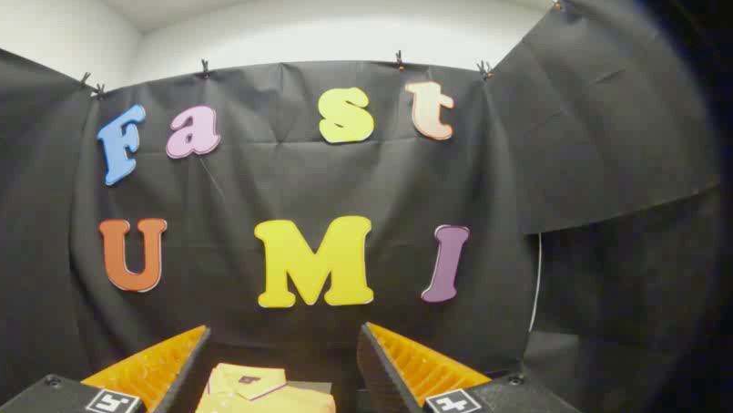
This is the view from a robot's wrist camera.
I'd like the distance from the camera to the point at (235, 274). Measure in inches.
31.6 inches.

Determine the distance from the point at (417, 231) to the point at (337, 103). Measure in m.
0.521 meters.

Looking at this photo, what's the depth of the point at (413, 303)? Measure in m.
0.835 meters.

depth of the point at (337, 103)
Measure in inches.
35.5 inches.

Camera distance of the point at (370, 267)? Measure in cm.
83.5 centimeters.

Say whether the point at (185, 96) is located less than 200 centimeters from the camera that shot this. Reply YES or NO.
YES.

